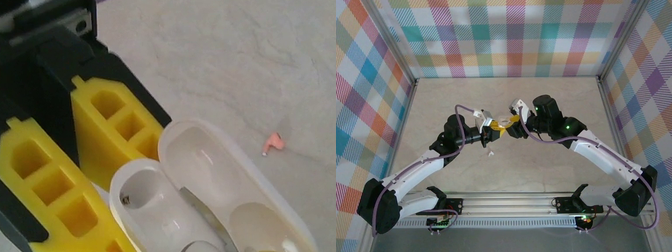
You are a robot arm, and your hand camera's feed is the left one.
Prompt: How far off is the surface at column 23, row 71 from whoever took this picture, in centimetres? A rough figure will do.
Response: 13 cm, roughly.

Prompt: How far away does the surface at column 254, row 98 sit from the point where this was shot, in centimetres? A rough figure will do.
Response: Approximately 47 cm.

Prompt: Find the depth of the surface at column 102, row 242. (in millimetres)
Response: It's 106 mm away.

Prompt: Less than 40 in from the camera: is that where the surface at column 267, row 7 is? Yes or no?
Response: Yes.

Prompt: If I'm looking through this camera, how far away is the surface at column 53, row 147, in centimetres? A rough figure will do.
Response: Approximately 11 cm.

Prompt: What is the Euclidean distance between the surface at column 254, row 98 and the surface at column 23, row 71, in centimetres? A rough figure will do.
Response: About 38 cm, straight-line.

